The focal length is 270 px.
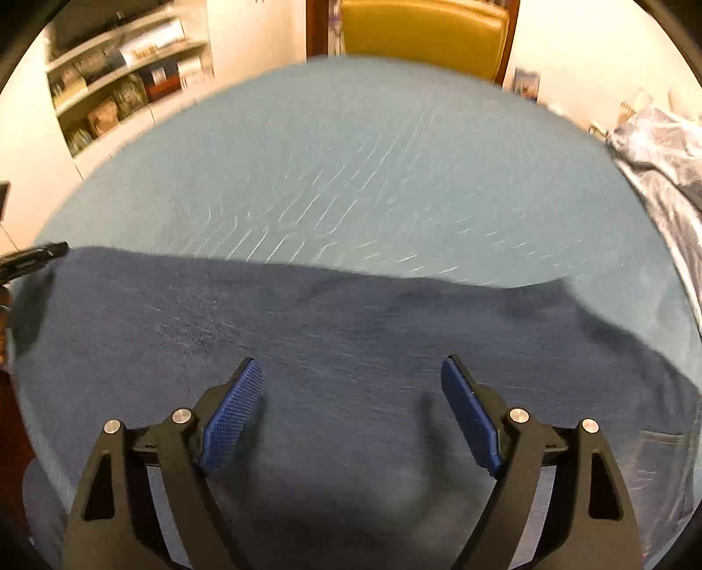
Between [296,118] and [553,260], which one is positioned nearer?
[553,260]

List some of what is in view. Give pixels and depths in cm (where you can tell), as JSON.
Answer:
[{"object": "crumpled pale blue cloth", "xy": [658, 145]}, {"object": "yellow chair", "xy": [420, 31]}, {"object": "back pocket", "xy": [662, 443]}, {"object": "blue quilted bed cover", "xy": [373, 166], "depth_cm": 28.0}]

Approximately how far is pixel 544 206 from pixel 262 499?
39.8 cm

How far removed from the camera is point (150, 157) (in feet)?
1.053

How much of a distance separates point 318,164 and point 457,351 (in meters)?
0.241

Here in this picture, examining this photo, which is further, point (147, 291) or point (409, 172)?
point (409, 172)

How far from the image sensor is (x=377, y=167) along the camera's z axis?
280 mm

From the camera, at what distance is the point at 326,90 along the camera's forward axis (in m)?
0.484

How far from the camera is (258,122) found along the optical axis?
36.6 centimetres

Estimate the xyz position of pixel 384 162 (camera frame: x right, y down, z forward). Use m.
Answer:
(0.036, -0.147, 0.287)

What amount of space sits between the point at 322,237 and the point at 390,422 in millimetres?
146

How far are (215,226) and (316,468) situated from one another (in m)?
0.210

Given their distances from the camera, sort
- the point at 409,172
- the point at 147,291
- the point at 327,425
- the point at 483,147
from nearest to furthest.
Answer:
the point at 327,425 < the point at 147,291 < the point at 409,172 < the point at 483,147

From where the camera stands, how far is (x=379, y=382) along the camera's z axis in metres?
0.144

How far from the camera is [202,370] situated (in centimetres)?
14.2

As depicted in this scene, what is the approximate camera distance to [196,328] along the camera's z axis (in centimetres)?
15.7

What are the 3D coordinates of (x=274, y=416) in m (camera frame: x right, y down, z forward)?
(-0.042, 0.068, 0.131)

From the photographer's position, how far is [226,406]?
7.9 cm
